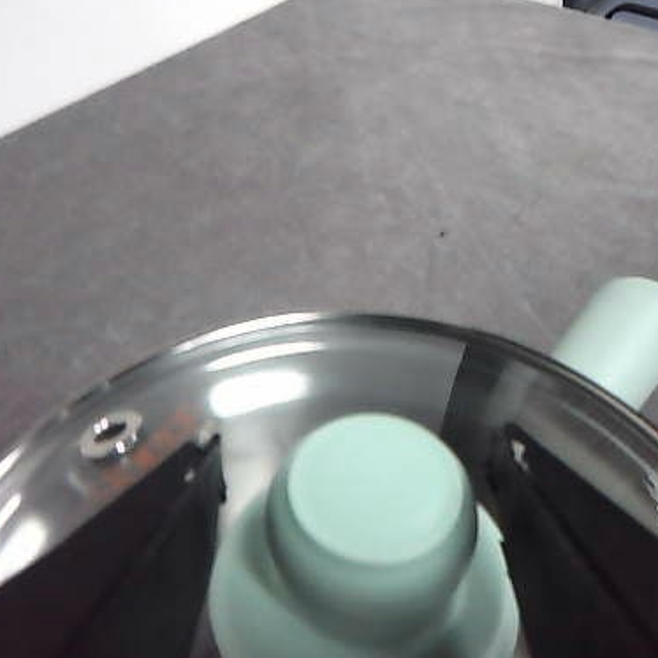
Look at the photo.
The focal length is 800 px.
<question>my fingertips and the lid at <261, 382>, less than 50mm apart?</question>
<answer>no</answer>
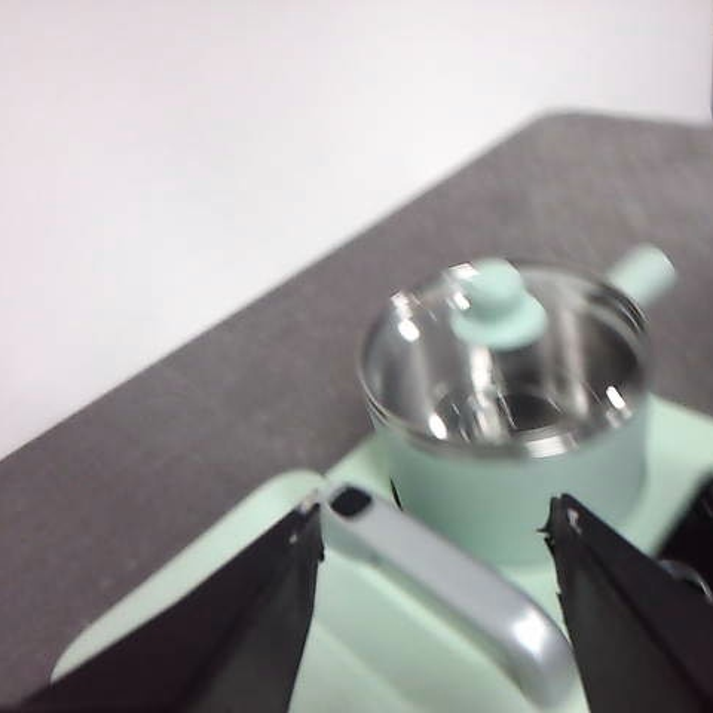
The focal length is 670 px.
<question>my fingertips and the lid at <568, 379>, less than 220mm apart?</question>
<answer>no</answer>
